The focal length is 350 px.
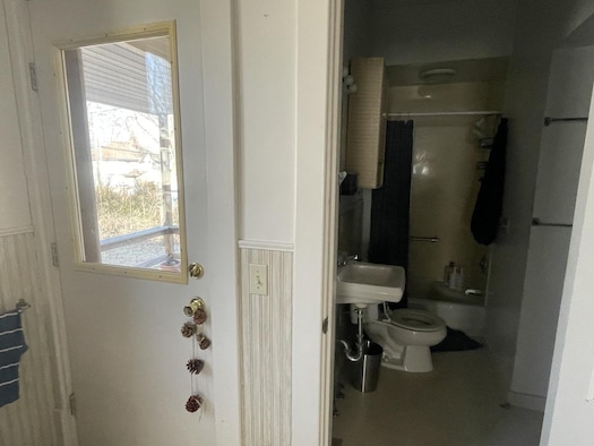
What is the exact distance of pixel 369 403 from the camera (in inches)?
83.8

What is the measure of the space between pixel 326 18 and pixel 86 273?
1.34 m

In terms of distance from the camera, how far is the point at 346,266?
2.07 metres

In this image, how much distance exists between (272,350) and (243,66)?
94 cm

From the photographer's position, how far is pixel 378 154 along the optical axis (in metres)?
2.19

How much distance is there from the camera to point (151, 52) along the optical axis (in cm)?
127

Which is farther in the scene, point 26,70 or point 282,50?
point 26,70

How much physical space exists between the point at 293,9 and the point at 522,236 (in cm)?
193

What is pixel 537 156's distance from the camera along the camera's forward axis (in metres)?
1.99

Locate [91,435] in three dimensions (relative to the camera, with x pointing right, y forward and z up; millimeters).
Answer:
(-983, 1632, -1014)

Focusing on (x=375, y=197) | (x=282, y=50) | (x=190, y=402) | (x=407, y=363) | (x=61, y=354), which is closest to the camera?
(x=282, y=50)

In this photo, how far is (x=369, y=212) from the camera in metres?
3.24

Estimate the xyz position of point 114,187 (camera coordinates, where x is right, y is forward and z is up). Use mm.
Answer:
(-726, 1399, 140)

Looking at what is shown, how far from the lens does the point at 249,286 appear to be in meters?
1.20

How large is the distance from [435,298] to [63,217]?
3062 mm

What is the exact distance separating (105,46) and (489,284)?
305 centimetres

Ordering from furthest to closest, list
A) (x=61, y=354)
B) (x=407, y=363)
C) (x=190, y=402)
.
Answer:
1. (x=407, y=363)
2. (x=61, y=354)
3. (x=190, y=402)

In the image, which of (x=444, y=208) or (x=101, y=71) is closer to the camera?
(x=101, y=71)

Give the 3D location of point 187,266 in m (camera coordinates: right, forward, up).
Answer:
(-0.41, 1.31, -0.17)

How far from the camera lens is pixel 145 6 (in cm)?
123

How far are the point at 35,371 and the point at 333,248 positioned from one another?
56.2 inches

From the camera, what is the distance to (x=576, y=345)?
0.84 metres

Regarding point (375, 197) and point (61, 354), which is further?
point (375, 197)
